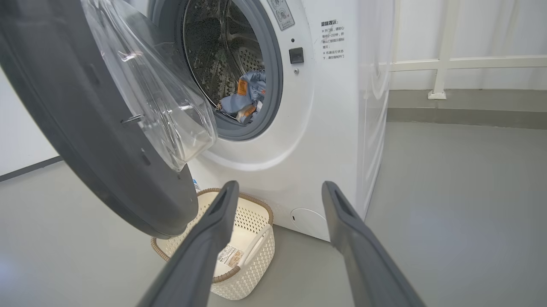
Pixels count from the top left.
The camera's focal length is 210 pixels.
### What distance is the washing machine @ <333, 128> from the camera at?
0.33 m, roughly.

### I'm trying to figure out how much farther back the clothes @ <245, 96> is than pixel <375, 108>. Any idea?
Approximately 0.09 m.

### Work out how far pixel <293, 62> is from pixel <171, 25>.
Approximately 0.30 m.

### Which one is farther, camera-wise: pixel <171, 25> or the white railing @ <444, 63>?
The white railing @ <444, 63> is deeper.

### Which is further off, pixel <293, 62> or pixel <319, 238>?
The farther one is pixel <319, 238>.

